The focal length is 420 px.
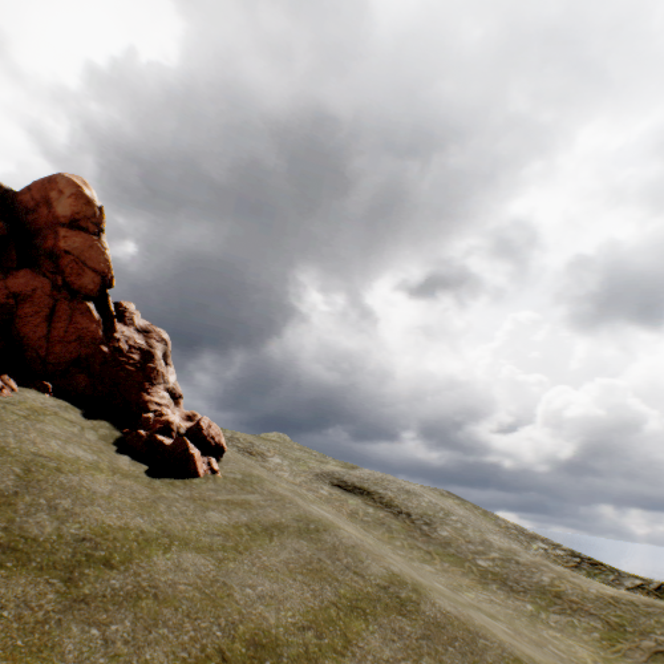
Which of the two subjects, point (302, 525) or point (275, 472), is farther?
point (275, 472)

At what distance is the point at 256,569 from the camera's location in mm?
8849

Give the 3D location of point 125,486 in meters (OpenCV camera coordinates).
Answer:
(-5.11, 3.87, 10.08)

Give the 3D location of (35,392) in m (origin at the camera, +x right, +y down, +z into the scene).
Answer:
(-9.46, 2.00, 13.17)

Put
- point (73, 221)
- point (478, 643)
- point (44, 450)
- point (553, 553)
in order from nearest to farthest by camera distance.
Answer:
point (478, 643)
point (44, 450)
point (73, 221)
point (553, 553)

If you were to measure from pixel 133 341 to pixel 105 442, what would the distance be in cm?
572

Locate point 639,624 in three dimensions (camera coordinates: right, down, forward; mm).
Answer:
(15234, 14644, 20290)

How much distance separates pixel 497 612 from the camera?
1769 cm

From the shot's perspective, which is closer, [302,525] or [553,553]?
[302,525]

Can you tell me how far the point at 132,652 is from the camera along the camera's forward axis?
5657 millimetres

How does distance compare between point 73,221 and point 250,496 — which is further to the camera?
point 73,221

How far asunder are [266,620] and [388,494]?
29.0 meters

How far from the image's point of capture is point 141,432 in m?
13.1

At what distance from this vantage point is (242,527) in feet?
34.3

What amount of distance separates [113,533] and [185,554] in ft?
4.81

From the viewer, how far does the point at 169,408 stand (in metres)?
15.9

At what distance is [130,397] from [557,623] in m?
22.4

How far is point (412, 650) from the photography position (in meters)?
7.92

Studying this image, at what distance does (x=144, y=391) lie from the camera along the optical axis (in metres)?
15.9

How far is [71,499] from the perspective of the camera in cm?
833

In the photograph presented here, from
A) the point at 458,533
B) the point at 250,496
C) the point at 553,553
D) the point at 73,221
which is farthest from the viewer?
the point at 553,553

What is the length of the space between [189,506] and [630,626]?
23066 mm

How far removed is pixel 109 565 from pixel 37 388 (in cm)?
881
